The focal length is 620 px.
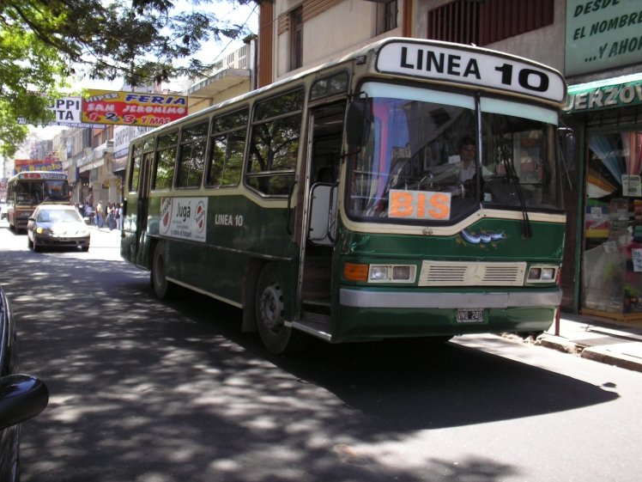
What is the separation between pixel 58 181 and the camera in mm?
31609

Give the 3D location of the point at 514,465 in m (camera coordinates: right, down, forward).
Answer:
(1.25, 1.45, 4.04)

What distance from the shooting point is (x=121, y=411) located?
16.2ft

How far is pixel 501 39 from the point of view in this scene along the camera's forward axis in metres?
11.4

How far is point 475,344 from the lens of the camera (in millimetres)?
7898

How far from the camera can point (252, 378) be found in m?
5.95

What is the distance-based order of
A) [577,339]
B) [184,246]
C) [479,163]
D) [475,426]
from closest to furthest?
[475,426] → [479,163] → [577,339] → [184,246]

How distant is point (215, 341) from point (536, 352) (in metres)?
3.92

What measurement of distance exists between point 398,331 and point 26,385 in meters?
3.65

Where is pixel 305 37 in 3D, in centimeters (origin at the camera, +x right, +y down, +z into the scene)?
(-44, -592, 1816)

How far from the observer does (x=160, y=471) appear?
386cm

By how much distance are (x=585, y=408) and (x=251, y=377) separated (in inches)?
118

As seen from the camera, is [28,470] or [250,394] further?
[250,394]

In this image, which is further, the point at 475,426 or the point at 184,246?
the point at 184,246

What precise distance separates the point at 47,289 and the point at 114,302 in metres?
2.13

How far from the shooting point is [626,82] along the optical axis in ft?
27.0

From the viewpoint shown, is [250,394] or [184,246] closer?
[250,394]

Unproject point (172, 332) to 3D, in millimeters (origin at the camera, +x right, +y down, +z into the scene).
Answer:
(-1947, 1189, 8156)

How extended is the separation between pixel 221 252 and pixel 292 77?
258 centimetres

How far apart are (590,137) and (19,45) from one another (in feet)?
52.7

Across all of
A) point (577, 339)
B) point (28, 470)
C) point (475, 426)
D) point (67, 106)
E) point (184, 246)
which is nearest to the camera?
point (28, 470)

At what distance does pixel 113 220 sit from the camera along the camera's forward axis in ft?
120

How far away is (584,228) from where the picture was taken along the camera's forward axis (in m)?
9.97
